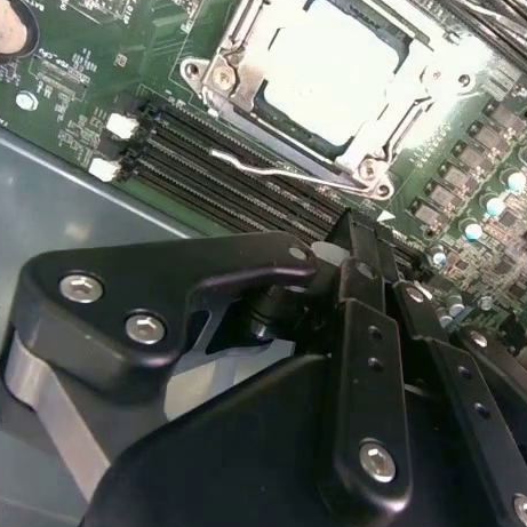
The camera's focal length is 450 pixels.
The cpu measures 4.7 centimeters across.
The estimated distance from the cpu near column 329, row 70 to the green motherboard near column 70, row 95 is 10.8 centimeters.
Measured from the camera, the cpu is 17.5 centimeters away.
